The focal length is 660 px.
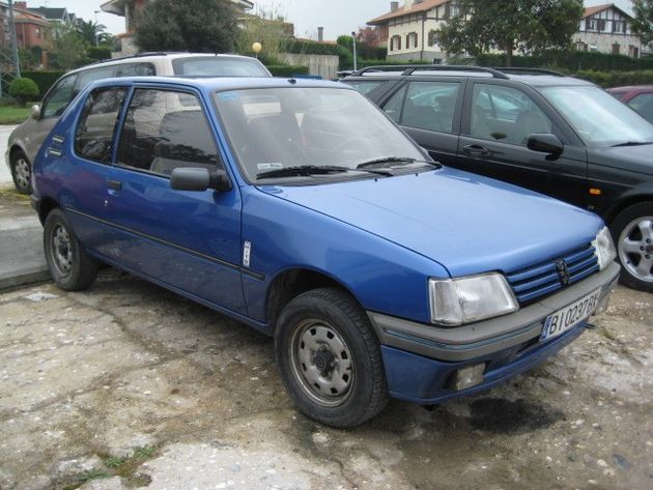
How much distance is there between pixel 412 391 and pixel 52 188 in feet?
11.8

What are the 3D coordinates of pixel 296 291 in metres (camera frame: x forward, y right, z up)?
(3.48, -0.16, -0.25)

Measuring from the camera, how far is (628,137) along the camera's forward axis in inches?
231

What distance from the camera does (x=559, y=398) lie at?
365cm

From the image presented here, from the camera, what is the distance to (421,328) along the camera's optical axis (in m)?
2.79

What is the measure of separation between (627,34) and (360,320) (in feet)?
274

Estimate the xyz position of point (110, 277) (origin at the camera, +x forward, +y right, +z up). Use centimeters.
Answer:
(579, -189, -28)

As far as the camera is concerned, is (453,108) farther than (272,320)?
Yes

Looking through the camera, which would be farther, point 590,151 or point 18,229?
point 18,229

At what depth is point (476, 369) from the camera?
9.41 ft

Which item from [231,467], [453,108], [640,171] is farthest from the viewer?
[453,108]

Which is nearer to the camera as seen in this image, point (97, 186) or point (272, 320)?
point (272, 320)

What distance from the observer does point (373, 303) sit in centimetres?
291

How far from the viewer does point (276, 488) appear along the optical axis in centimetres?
281

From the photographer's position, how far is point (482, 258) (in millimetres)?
2885

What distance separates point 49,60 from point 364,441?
6589cm

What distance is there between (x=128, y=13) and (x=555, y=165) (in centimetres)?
4805

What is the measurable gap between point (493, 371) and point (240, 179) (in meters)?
1.64

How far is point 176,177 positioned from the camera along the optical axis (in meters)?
3.52

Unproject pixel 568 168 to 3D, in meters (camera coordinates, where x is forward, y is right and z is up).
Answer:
(5.59, 2.04, 0.65)

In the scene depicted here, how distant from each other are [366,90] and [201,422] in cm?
487

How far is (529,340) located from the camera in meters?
2.98

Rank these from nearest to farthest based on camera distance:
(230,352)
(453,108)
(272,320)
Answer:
(272,320) → (230,352) → (453,108)
